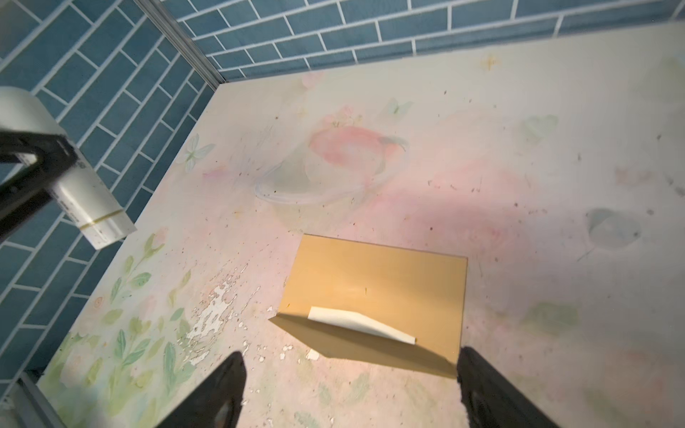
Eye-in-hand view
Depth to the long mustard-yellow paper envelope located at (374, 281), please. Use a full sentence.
The range from the camera to the long mustard-yellow paper envelope located at (374, 281) is 295 mm.
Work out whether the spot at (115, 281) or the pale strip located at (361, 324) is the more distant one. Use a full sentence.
Depth comparison of the spot at (115, 281) and the pale strip located at (361, 324): the farther is the spot at (115, 281).
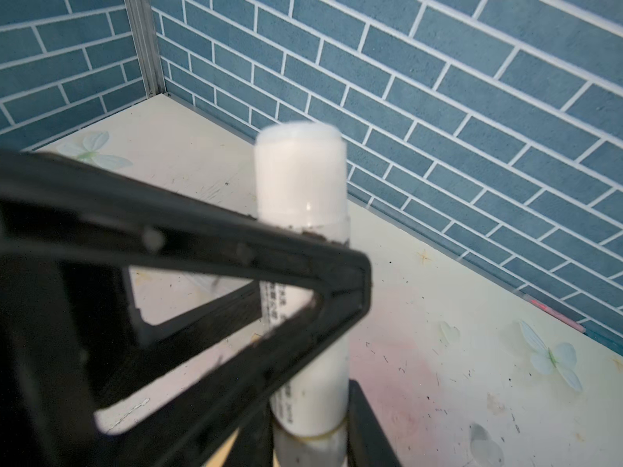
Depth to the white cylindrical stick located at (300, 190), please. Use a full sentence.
The range from the camera to the white cylindrical stick located at (300, 190) is 60 mm.
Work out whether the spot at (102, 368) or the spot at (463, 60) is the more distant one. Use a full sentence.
Depth comparison of the spot at (102, 368) and the spot at (463, 60): the farther is the spot at (463, 60).
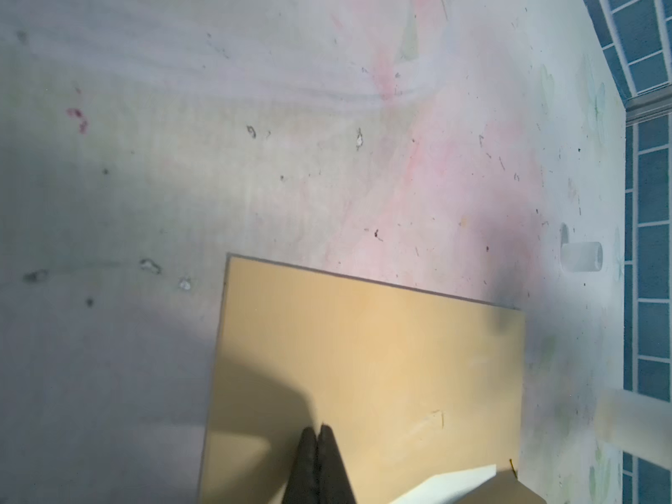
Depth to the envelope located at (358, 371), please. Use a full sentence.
The range from the camera to the envelope located at (358, 371) is 109 mm.
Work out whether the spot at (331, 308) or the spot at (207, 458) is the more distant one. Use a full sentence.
Depth comparison of the spot at (331, 308) and the spot at (207, 458): the farther is the spot at (331, 308).
